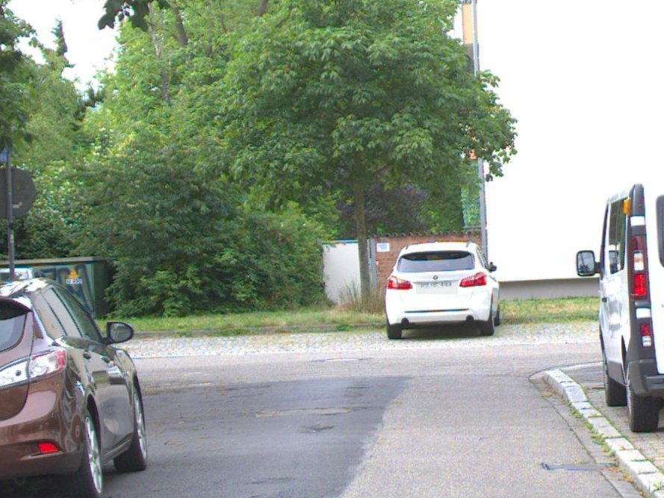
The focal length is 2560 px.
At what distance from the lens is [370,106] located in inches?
1854

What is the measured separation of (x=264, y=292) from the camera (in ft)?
182

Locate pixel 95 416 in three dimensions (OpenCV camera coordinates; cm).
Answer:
(-140, 99, 1527)

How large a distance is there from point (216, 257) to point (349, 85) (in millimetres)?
9531

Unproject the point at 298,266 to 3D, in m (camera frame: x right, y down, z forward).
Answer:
(-0.73, 0.38, 56.43)

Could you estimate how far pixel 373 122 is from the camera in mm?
46271

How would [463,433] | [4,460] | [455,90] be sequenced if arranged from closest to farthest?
[4,460], [463,433], [455,90]

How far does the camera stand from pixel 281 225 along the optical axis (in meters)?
56.3

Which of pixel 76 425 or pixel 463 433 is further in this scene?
pixel 463 433

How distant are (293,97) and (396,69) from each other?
2350mm

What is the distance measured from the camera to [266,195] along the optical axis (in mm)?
56748

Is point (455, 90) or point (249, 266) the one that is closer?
point (455, 90)

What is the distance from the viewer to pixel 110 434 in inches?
620

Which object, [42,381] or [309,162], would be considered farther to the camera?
[309,162]

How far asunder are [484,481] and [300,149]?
30383 millimetres

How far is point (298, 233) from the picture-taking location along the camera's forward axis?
187ft

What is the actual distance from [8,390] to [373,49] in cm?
3172

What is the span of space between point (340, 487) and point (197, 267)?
40.0 m

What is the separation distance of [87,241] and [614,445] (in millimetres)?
39554

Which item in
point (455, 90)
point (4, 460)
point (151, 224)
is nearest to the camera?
point (4, 460)

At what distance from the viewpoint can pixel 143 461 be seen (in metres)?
18.1

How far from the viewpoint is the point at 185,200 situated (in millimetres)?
54770

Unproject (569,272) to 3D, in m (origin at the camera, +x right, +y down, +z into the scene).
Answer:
(5.37, 0.51, 57.78)
